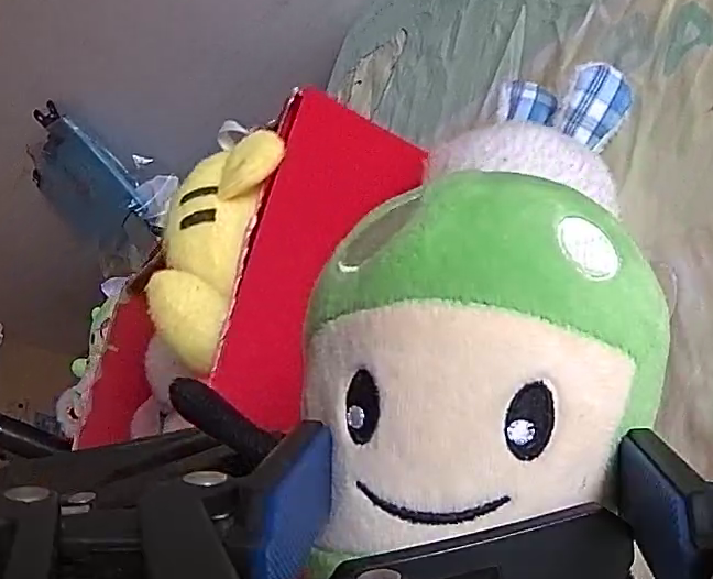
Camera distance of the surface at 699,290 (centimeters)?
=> 27.8cm or so.
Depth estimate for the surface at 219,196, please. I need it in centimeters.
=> Depth: 33.5cm.
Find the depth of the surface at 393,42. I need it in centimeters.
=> Depth: 70.7cm.
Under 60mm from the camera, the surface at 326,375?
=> No
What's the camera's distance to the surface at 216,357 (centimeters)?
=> I'd say 30.7cm.
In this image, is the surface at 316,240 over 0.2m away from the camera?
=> Yes
